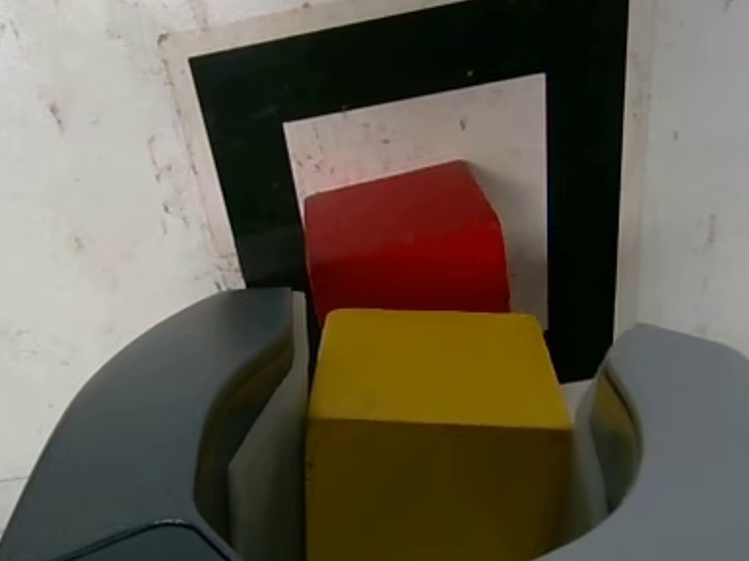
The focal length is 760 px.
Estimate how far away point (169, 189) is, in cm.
19.0
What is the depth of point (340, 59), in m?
0.173
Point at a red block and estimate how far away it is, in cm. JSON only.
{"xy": [410, 241], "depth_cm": 15.2}
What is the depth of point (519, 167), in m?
0.187
